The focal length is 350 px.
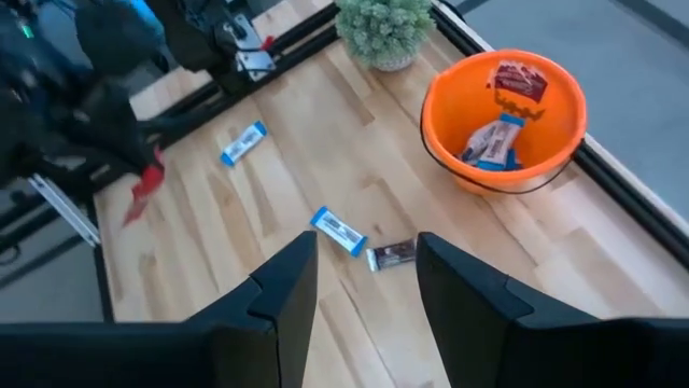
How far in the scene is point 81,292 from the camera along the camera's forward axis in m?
0.616

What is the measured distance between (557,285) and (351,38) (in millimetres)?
453

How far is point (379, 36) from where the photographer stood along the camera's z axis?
1.716 ft

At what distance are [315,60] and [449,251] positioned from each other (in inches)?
25.63

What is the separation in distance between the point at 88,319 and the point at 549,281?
716 mm

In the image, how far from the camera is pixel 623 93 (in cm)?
134.5

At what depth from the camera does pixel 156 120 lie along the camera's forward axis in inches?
25.48

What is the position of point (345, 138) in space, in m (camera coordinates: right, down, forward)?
(0.004, -0.089, 0.592)

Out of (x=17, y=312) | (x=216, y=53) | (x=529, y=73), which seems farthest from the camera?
(x=17, y=312)

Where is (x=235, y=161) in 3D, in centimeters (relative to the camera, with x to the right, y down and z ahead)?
(-19.4, -5.5, 63.4)

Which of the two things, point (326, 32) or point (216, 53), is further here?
point (326, 32)

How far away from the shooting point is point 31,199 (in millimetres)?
714

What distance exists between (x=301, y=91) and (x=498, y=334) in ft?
2.103

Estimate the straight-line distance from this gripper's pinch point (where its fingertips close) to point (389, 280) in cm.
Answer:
39.5

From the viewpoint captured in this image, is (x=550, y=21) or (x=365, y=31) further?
(x=550, y=21)

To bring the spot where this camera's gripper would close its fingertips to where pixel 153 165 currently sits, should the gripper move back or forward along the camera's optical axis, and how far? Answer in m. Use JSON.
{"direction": "forward", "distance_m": 0.207}

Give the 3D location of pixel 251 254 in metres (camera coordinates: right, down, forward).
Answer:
(-0.144, 0.101, 0.556)

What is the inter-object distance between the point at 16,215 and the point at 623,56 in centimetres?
202.9

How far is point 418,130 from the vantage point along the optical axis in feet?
1.841

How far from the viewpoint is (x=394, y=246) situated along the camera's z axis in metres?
0.495

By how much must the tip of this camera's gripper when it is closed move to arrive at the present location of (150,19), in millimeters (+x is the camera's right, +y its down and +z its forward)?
(-159, -151, 159)

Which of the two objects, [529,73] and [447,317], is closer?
[447,317]

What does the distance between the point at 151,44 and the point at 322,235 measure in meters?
0.348

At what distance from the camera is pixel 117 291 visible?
1.957 feet

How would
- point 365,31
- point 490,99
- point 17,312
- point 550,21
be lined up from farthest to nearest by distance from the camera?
1. point 550,21
2. point 17,312
3. point 365,31
4. point 490,99

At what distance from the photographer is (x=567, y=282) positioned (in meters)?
0.427

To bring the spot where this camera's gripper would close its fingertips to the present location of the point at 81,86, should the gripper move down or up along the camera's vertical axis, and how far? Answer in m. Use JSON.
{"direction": "up", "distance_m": 0.099}
